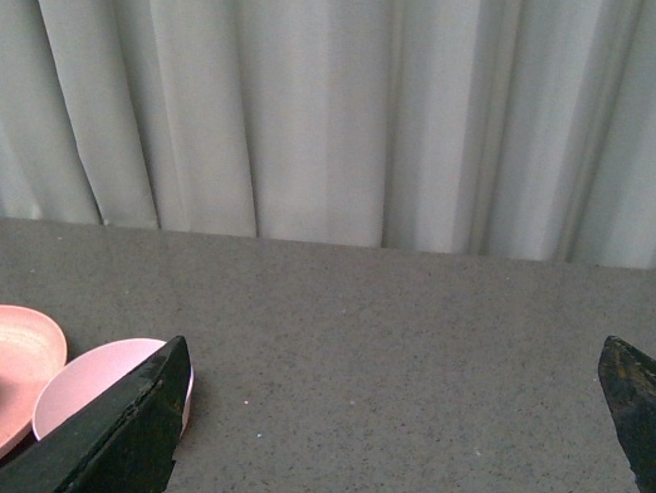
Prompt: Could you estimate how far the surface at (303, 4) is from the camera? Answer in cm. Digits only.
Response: 52.5

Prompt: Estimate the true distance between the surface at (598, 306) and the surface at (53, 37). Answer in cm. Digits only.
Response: 68.9

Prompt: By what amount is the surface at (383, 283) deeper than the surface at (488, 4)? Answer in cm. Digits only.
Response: 9.4

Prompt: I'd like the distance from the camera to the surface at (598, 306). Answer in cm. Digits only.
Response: 56.6

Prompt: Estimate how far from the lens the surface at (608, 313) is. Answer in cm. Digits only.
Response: 55.5

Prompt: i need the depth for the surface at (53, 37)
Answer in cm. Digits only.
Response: 55.9

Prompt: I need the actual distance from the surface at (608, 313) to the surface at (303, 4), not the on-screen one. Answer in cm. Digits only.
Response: 48.0

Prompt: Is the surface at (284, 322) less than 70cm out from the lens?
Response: yes

